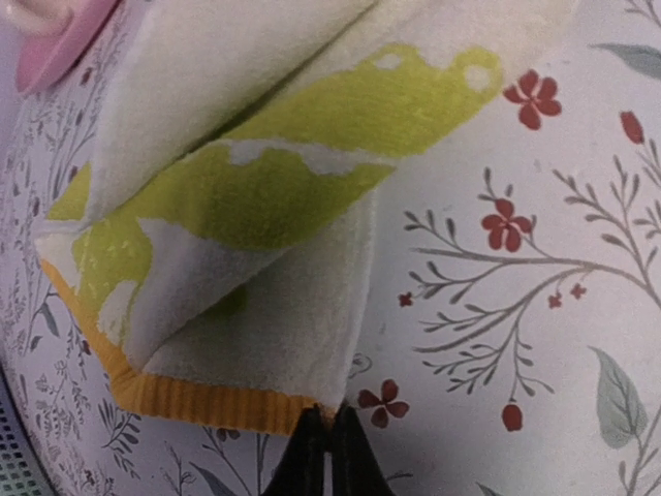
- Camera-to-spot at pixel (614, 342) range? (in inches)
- About 2.6 inches.
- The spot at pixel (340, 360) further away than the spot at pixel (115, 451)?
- No.
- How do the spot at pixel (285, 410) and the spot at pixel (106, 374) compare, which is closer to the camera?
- The spot at pixel (285, 410).
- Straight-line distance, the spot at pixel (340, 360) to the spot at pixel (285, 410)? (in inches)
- About 1.0 inches.
